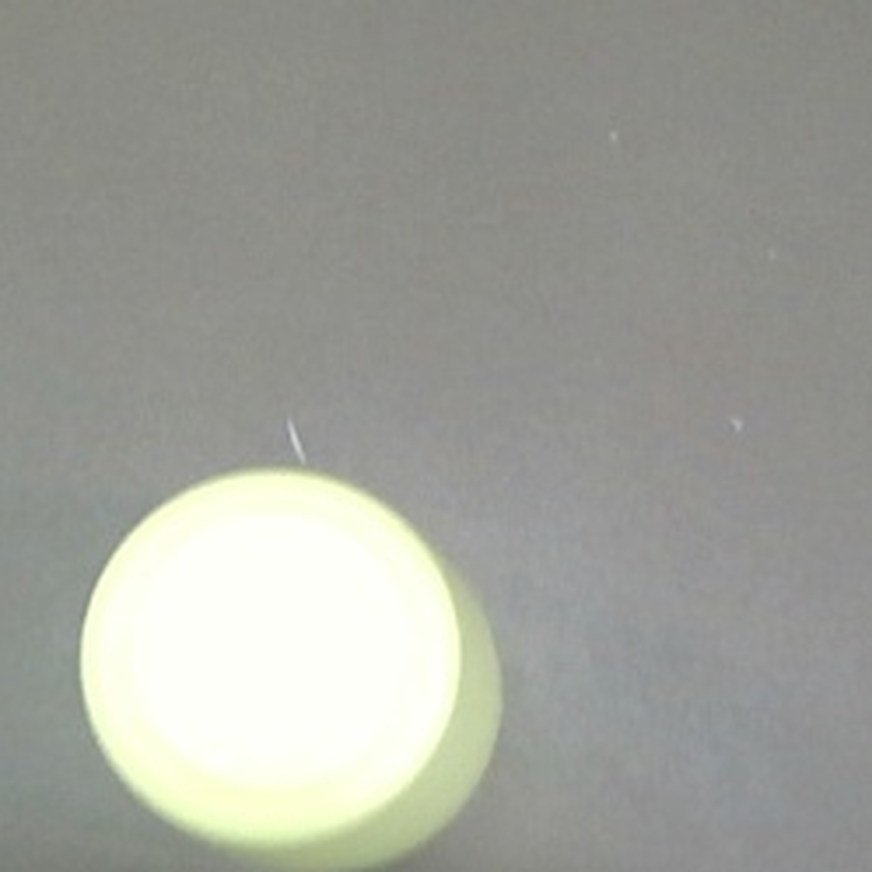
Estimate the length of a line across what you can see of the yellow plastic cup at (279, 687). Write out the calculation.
True span: about 5.6 cm
Endpoints: (156, 811), (424, 544)
Apparent span = sqrt((424 - 156)^2 + (811 - 544)^2) = 378 px
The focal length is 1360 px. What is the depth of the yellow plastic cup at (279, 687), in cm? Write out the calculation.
Distance = focal length * true span / apparent span = 1360 * 5.6 / 378 = 20.1 cm
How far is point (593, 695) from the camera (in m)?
0.288
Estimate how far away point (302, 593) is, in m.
0.202
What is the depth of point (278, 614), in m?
0.201
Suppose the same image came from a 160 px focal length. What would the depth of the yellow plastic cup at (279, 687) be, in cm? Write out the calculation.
Distance = focal length * true span / apparent span = 160 * 5.6 / 378 = 2.4 cm
